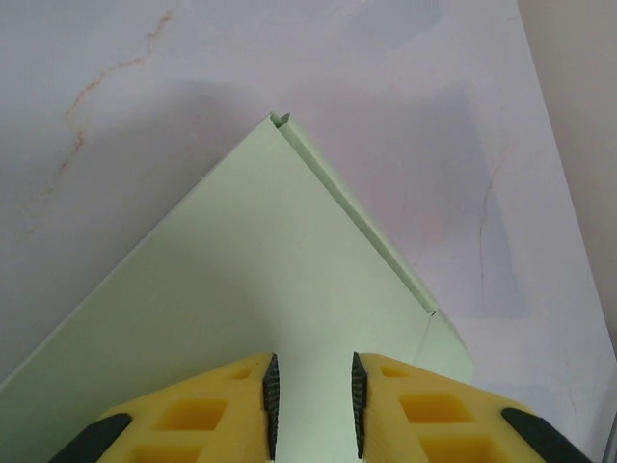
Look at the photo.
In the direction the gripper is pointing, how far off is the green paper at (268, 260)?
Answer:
2.3 centimetres
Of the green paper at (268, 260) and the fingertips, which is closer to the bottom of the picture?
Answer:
the fingertips
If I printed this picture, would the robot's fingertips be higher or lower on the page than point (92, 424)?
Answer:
higher
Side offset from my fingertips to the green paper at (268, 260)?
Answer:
1.3 centimetres to the left
